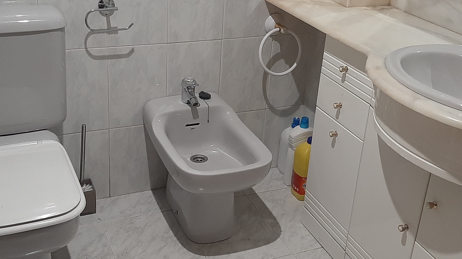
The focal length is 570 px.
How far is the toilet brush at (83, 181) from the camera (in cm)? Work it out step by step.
Edge pixels: (84, 124), (88, 215)
Actual span across the view ≈ 34.3 cm
Apparent span = √((88 − 84)² + (215 − 124)²) = 91 px
Distance = focal length × actual span / apparent span = 570 × 34.3 / 91 = 214.8 cm
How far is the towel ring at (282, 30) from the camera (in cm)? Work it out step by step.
Edge pixels: (277, 14), (277, 76)
Actual span across the view ≈ 24.9 cm
Apparent span = 76 − 14 = 62 px
Distance = focal length × actual span / apparent span = 570 × 24.9 / 62 = 228.9 cm
